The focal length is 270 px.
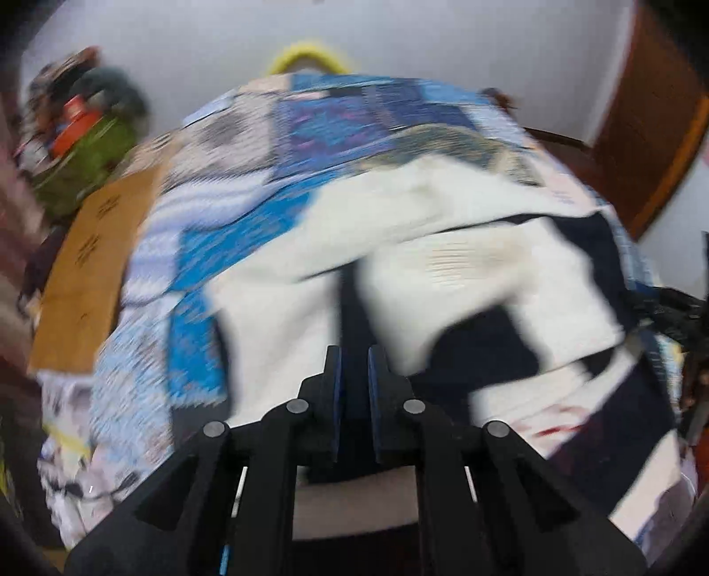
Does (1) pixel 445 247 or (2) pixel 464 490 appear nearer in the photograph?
(2) pixel 464 490

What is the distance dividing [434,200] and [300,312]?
147 millimetres

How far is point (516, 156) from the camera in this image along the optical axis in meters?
0.300

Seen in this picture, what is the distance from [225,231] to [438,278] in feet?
0.958

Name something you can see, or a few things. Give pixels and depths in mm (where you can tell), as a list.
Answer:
- patchwork bedspread (346, 120): 441 mm
- flat tan cardboard sheet (89, 275)
- sweater (465, 275): 182 mm
- curved yellow bar (306, 56): 908 mm

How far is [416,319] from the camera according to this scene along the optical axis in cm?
15.9

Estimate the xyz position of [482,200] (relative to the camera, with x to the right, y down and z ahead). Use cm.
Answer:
(11.7, -7.9, 22.2)

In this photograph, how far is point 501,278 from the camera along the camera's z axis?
0.174m

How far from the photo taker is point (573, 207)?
224mm

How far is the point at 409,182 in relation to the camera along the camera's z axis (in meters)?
0.243

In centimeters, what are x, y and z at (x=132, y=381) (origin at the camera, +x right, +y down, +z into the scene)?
(-22.8, 9.7, 19.7)

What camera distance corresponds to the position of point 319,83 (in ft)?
1.660

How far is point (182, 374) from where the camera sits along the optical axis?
211 millimetres

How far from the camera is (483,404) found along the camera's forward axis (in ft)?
0.443

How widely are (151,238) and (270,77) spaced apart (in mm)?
500

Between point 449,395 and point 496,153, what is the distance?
12.46 inches

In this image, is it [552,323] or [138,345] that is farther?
[138,345]
